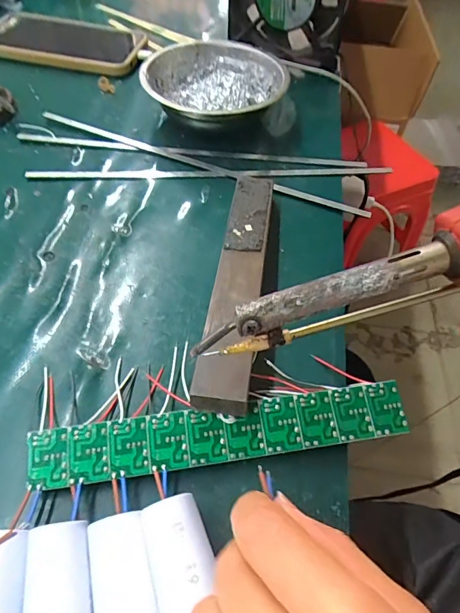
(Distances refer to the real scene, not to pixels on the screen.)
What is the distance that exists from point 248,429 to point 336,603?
0.362 feet

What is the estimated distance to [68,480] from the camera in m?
0.197

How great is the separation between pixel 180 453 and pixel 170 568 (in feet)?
0.170

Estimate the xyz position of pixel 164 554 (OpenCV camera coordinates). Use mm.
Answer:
(-26, 99, 166)

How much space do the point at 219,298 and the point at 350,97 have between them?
361mm

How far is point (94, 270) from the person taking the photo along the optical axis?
28.3cm

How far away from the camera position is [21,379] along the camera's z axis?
0.774 feet

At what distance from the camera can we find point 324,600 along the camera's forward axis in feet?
0.342

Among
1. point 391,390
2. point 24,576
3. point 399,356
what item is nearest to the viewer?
point 24,576

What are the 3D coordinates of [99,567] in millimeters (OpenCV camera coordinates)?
(-53, 106, 170)

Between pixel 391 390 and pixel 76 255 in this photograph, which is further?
pixel 76 255

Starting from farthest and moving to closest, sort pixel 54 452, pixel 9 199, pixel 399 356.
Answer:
pixel 399 356 → pixel 9 199 → pixel 54 452

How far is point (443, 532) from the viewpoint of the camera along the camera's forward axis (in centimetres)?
36.0

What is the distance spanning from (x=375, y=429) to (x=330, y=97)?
1.273 feet

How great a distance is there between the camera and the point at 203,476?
0.210 m

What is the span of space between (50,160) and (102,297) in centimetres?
15.8

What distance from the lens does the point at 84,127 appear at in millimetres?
380

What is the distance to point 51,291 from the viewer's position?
0.893ft

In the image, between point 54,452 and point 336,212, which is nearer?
point 54,452

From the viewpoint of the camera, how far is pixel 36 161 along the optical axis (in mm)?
348

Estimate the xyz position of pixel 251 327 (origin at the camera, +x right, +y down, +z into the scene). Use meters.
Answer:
(0.008, 0.008, 0.161)

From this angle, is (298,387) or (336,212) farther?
(336,212)

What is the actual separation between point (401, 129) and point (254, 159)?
3.353 ft
